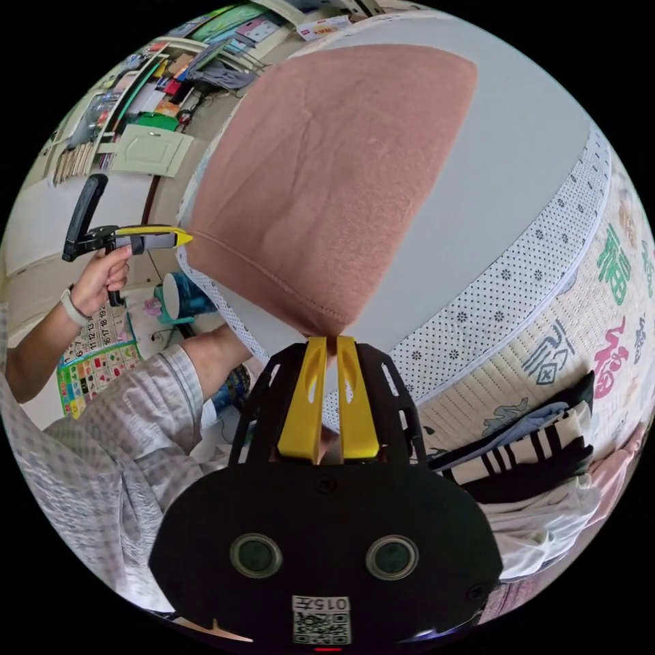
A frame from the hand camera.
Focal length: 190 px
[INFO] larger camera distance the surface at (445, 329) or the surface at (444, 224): The surface at (445, 329)
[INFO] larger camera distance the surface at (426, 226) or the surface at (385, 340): The surface at (385, 340)
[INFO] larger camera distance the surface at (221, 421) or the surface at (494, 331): The surface at (221, 421)
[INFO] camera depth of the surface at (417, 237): 14 centimetres
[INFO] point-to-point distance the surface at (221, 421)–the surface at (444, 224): 128 centimetres
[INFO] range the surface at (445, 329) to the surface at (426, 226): 10 centimetres
